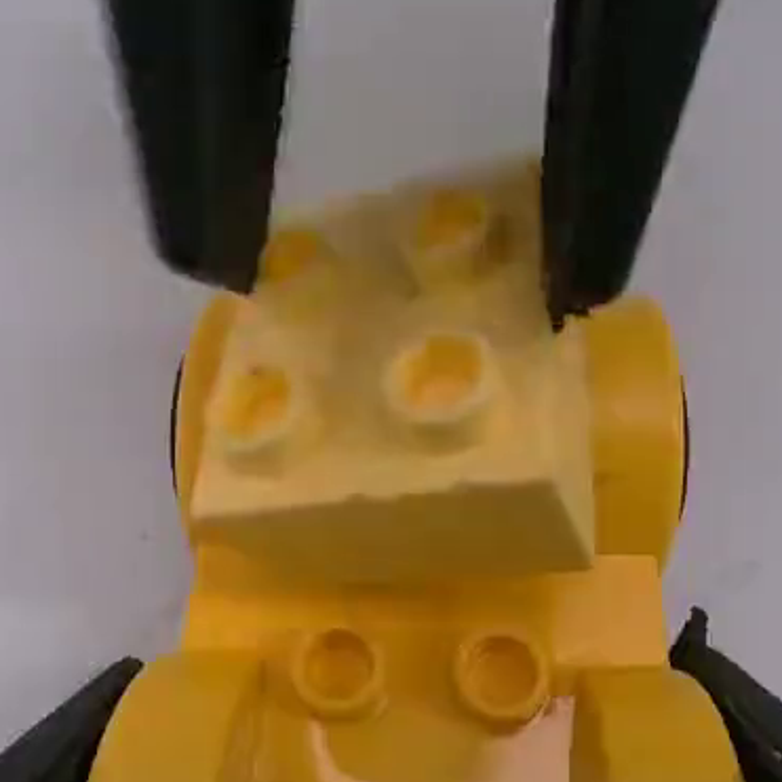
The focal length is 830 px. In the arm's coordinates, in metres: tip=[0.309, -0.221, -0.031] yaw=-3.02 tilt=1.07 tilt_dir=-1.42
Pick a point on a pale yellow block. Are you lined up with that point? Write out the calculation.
Pale yellow block: at (393, 414)
Where the gripper would land if lowered straight down: (414, 698)
Gap right in the picture ≈ 0.001 m
Gap up in the picture ≈ 0.011 m
Picture right, in the arm's axes = (cos(yaw), sin(yaw)) = (cos(-3.02), sin(-3.02)) = (-0.993, -0.121)
Picture up, in the arm's axes = (-sin(yaw), cos(yaw)) = (0.121, -0.993)
Move = gap right × picture right + gap up × picture up = 0.001 × (-0.993, -0.121) + 0.011 × (0.121, -0.993) = (0.000, -0.011) m
Target = tip + move = (0.309, -0.221) + (0.000, -0.011) = (0.309, -0.232) m
Distance to move = √(0.000² + (-0.011)²) = 0.011 m
Lined up (within 0.02 m)? 0.011 < 0.02, so yes
